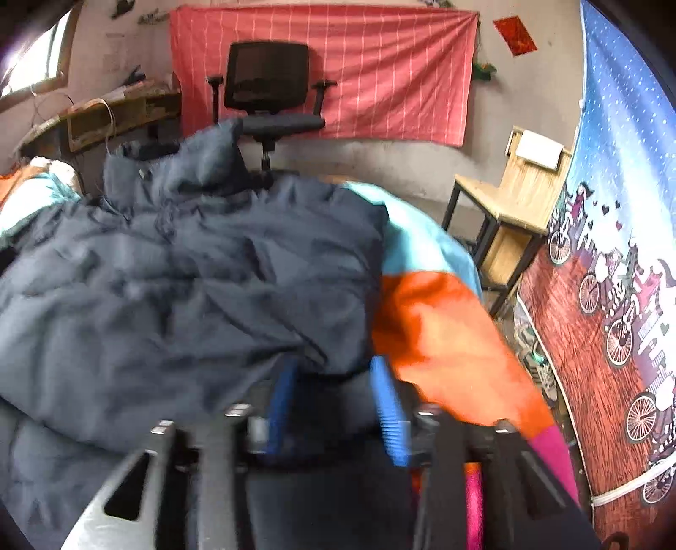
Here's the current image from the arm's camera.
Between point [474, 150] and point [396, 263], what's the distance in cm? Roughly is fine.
about 184 cm

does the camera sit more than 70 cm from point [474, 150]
yes

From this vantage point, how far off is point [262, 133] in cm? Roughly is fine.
about 91 cm

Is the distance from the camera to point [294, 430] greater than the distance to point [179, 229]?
no

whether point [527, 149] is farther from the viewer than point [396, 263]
yes

